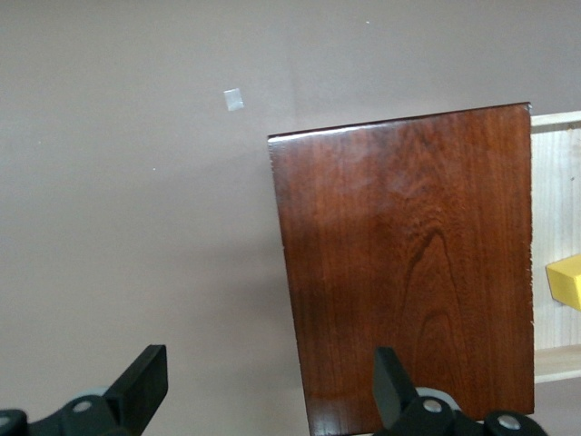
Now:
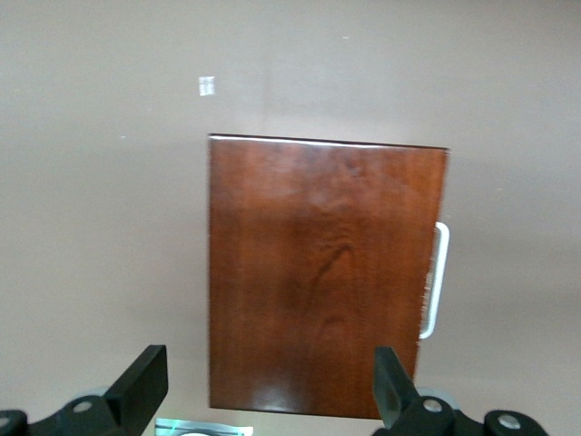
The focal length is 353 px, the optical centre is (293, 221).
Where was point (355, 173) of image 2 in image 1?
[432, 148]
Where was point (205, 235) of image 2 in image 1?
[256, 255]
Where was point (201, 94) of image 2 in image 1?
[229, 108]
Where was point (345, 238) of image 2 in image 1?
[433, 221]
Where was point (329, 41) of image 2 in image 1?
[352, 29]
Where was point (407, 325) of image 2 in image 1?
[516, 305]
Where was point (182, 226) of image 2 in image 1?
[231, 250]
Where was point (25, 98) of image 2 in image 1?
[49, 149]
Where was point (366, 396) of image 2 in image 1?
[483, 394]
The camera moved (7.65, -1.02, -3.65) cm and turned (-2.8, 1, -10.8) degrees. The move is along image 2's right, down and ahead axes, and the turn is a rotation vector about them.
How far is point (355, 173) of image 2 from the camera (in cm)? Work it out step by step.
In image 1: (432, 148)
Lens distortion: small
Without the rotation = (432, 148) rotated by (2.8, -1, 10.8) degrees = (439, 157)
Disparity in x = 439 - 355 = 84 px
Pixels from centre = 439 - 293 = 146 px
Depth = (focal length * move right - pixels from centre * move ahead) / disparity = (353 * 7.65 - 146 * (-3.65)) / 84 = (2700.45 - (-532.9)) / 84 = 3233.35 / 84 = 38.5 cm
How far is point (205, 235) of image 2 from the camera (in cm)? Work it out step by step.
In image 1: (256, 255)
Lens distortion: small
Without the rotation = (256, 255) rotated by (2.8, -1, 10.8) degrees = (246, 230)
Disparity in x = 246 - 205 = 41 px
Pixels from centre = 246 - 293 = -47 px
Depth = (focal length * move right - pixels from centre * move ahead) / disparity = (353 * 7.65 - (-47) * (-3.65)) / 41 = (2700.45 - 171.55) / 41 = 2528.9 / 41 = 61.7 cm
